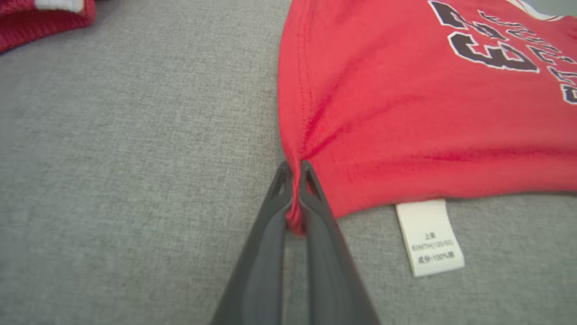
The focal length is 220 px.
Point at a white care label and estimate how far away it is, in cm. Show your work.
Location: (431, 245)
Edges: (421, 202), (439, 272)
Apparent span = sqrt((439 - 421)^2 + (272 - 202)^2) = 72 px
Real span ≈ 3.2 cm
Distance from the camera = focal length * real span / apparent span = 220 * 3.2 / 72 = 9.8 cm
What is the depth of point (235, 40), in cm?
15.3
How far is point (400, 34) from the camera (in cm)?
17.5
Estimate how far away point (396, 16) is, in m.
0.186
